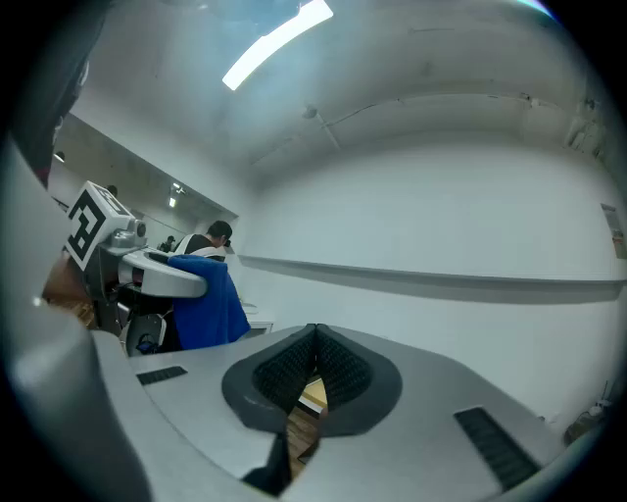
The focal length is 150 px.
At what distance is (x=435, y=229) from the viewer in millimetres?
881

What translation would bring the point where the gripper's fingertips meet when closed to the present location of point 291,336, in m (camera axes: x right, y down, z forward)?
(-0.009, 0.005, -0.015)

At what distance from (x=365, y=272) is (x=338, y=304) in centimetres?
37.0

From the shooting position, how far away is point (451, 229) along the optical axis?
0.814 meters

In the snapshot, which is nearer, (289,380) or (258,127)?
(289,380)

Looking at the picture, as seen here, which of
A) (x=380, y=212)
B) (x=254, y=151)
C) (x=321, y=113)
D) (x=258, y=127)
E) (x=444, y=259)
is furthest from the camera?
(x=254, y=151)

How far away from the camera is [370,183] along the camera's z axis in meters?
1.339

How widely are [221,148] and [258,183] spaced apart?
3.183 ft

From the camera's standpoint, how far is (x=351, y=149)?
1718mm

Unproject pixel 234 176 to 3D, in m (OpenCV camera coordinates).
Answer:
(-1.452, -1.334, 2.325)

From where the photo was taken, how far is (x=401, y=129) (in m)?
1.323

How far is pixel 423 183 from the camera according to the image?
1032 mm

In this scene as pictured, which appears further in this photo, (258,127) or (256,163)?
(256,163)

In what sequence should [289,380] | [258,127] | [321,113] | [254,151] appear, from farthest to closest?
[254,151], [258,127], [321,113], [289,380]

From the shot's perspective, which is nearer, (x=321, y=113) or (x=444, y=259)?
(x=444, y=259)

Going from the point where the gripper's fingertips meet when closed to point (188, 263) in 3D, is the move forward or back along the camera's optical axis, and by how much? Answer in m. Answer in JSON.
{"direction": "forward", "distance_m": 0.042}

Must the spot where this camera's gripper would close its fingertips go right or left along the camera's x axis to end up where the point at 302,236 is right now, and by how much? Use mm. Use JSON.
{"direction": "left", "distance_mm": 130}

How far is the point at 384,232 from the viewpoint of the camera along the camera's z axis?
43.12 inches

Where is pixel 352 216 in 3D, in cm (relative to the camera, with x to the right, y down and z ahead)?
(34.6, -31.9, 132.6)

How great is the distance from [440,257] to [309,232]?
118.9 centimetres

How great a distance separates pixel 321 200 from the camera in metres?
1.641

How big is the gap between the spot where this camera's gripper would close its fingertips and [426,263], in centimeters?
105.5

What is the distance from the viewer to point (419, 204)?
1002 mm

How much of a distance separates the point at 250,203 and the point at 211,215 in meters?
2.340

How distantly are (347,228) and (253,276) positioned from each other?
1.553 m

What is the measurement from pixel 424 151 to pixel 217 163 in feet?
9.638

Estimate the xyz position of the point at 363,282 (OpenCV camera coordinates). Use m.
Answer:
(0.412, 0.271, 1.193)
